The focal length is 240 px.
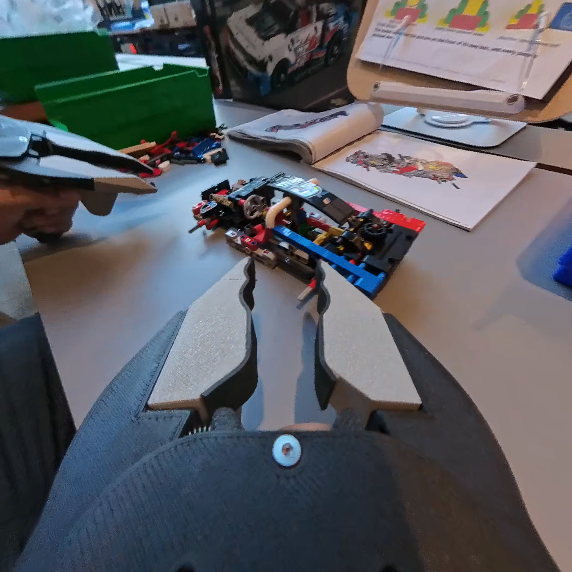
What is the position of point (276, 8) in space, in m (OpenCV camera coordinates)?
(-0.019, -0.577, 0.499)

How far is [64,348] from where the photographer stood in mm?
205

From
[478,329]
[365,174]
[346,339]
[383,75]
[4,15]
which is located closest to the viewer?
[346,339]

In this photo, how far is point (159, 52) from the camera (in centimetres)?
307.6

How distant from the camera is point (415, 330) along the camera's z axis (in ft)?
0.632

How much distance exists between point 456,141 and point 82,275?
0.586 metres

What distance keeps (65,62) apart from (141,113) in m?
0.363

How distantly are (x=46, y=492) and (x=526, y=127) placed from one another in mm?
843

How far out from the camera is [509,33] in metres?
0.310

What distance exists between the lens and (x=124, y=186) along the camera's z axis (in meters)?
0.268

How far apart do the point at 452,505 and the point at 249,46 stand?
32.54 inches

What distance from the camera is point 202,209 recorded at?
0.281 metres

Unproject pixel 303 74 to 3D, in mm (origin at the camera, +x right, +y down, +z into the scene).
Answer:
(40, -483, 547)

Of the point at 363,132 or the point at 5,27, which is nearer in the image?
the point at 363,132

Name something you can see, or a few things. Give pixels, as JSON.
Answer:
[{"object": "blue beam", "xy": [328, 256]}, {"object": "car", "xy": [297, 225]}]

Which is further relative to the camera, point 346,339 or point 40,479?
point 40,479

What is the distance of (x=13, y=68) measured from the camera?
0.522 metres

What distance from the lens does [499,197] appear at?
0.296m
